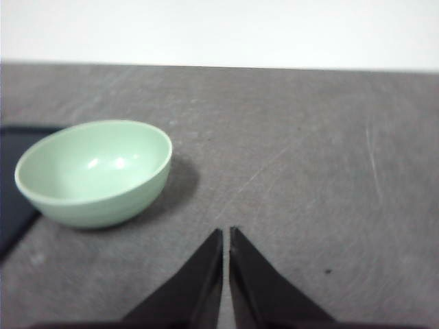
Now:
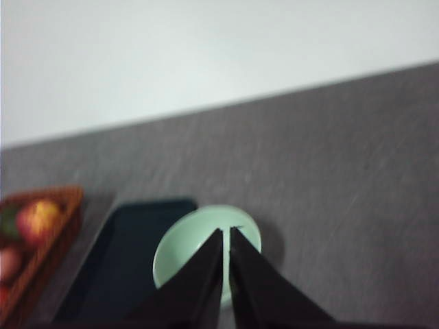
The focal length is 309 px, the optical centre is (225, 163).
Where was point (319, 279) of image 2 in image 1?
[231, 213]
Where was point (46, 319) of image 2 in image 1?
out of view
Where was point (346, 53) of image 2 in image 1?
[295, 39]
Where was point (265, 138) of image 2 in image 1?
[201, 95]
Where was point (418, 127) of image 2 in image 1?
[351, 108]
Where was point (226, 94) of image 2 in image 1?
[168, 55]
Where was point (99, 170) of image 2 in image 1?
out of view
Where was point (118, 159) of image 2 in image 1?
[22, 89]
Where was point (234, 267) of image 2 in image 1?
on the gripper
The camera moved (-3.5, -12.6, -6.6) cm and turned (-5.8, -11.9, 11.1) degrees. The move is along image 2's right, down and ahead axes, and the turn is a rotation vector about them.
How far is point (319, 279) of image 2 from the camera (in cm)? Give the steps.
Same point in image 1: (231, 213)
Lens distortion: small
With the camera's turn undone = (231, 213) rotated by (5.8, 11.9, -11.1) degrees = (302, 174)
Parallax in y = 174 - 279 = -105 px
Pixels from centre = 174 - 163 = 11 px
Depth = (focal length * move down - pixels from centre * move ahead) / parallax = (309 * (-12.6) - 11 * (-6.6)) / (-105) = (-3893.4 - (-72.6)) / (-105) = -3820.8 / (-105) = 36.4 cm
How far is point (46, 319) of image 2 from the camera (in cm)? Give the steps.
Same point in image 1: out of view, so can't triangulate
Estimated depth ≈ 42.9 cm
